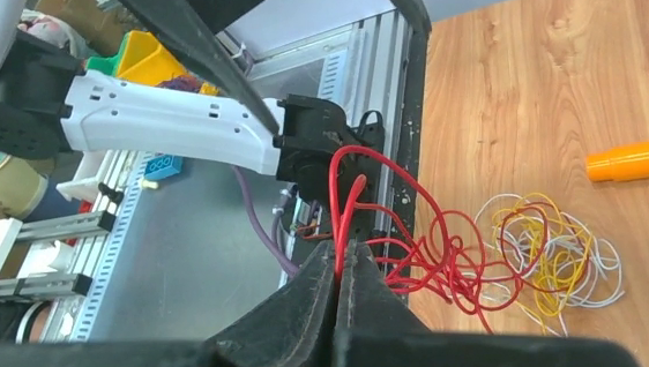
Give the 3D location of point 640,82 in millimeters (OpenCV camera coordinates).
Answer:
(315, -101, 473)

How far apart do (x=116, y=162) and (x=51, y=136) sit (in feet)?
1.710

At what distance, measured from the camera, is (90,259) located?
0.834m

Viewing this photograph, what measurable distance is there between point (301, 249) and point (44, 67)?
32.2 centimetres

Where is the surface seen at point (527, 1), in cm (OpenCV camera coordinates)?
(25.4, -22.7, 60.5)

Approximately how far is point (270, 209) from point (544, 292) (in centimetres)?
36.2

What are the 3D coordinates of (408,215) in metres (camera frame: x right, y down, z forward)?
(0.095, 0.036, 0.555)

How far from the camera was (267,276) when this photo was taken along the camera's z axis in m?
0.611

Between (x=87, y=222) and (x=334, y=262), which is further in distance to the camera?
(x=87, y=222)

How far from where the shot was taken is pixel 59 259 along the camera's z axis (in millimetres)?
868

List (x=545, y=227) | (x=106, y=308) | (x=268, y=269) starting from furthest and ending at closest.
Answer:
(x=106, y=308) → (x=268, y=269) → (x=545, y=227)

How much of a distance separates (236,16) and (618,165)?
350 mm

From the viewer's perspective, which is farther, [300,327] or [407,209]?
[407,209]

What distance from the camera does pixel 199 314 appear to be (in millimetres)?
641

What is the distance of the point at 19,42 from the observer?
1.458ft

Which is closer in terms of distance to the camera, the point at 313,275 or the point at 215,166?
the point at 313,275

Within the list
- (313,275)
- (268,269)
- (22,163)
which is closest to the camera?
(313,275)

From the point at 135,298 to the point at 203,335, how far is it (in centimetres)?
16.4

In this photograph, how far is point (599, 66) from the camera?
0.507 meters

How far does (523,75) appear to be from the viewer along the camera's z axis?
553 mm

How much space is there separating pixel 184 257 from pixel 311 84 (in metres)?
0.312

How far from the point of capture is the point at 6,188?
216.0 centimetres

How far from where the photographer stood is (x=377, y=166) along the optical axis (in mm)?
591
